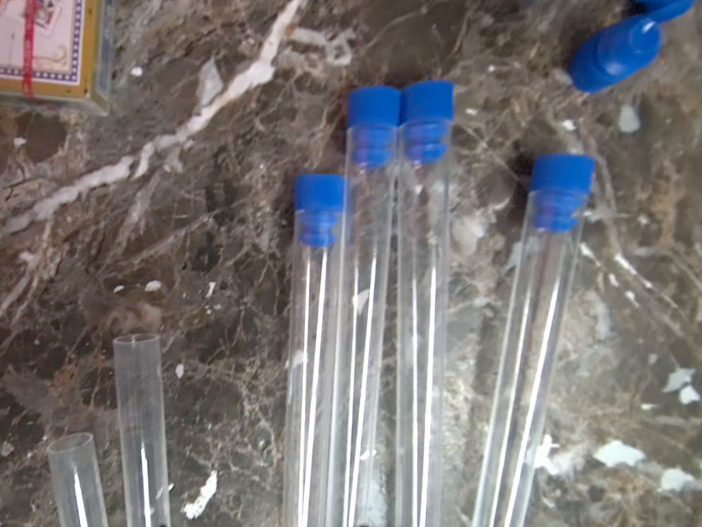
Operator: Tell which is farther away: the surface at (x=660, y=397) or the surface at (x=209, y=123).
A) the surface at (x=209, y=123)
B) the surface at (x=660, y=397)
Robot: B) the surface at (x=660, y=397)
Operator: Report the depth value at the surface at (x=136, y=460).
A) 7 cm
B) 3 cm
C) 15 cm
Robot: C) 15 cm
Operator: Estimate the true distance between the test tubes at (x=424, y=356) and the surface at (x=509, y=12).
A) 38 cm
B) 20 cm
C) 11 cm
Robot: C) 11 cm
